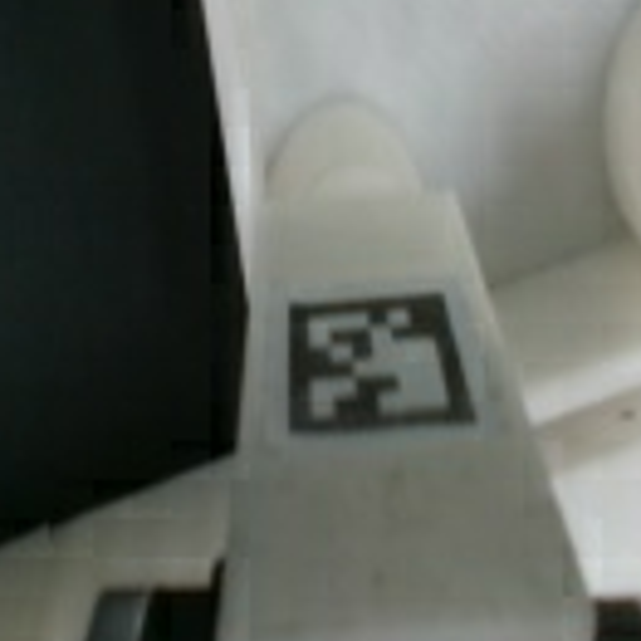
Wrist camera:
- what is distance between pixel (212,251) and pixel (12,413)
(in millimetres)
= 44
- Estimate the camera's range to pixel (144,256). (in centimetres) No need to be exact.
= 15
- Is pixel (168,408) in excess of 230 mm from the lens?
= no
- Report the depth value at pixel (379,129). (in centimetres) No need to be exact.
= 14
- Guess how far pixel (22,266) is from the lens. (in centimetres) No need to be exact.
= 15
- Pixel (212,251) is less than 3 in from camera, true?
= no
